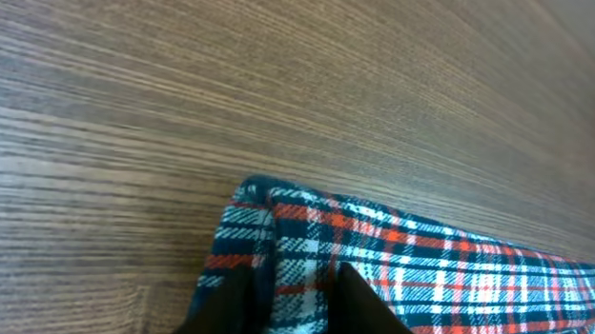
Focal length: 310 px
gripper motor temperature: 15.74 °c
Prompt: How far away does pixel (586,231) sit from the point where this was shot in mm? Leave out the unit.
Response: 278

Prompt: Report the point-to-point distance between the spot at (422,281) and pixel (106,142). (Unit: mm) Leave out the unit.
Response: 141

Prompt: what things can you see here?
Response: a checked cloth, a wood-grain surface and dark gripper tips

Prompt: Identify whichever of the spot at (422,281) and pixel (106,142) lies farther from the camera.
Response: spot at (422,281)

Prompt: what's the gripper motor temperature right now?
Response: the gripper motor temperature is 15.74 °c.

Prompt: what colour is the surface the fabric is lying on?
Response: greyish brown

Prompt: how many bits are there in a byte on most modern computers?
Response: eight bits

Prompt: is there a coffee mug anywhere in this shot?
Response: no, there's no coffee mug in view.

